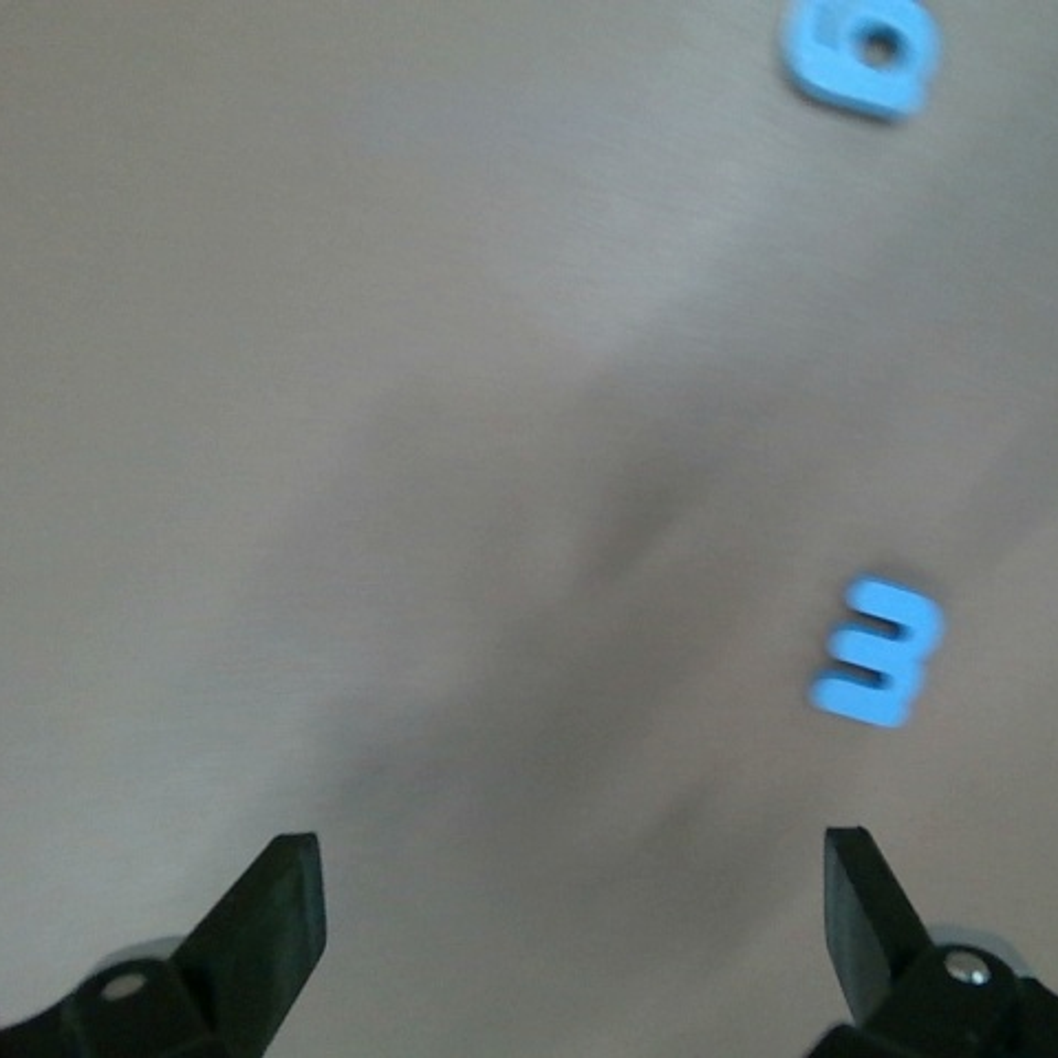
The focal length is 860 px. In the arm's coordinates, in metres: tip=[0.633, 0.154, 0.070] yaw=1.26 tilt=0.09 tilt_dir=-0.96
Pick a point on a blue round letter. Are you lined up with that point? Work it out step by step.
Blue round letter: at (862, 47)
Going straight down, the gripper lands at: (604, 695)
Offset right in the image ≈ 0.065 m
Offset up in the image ≈ 0.165 m
Image right, in the arm's axes = (cos(yaw), sin(yaw)) = (cos(1.26), sin(1.26)) = (0.306, 0.952)
Image up, in the arm's axes = (-sin(yaw), cos(yaw)) = (-0.952, 0.306)
Move = offset right × image right + offset up × image up = 0.065 × (0.306, 0.952) + 0.165 × (-0.952, 0.306) = (-0.137, 0.112) m
Target = tip + move = (0.633, 0.154) + (-0.137, 0.112) = (0.496, 0.266) m
Distance to move = √((-0.137)² + 0.112²) = 0.177 m
Lined up (within 0.02 m)? 0.177 ≥ 0.02, so no
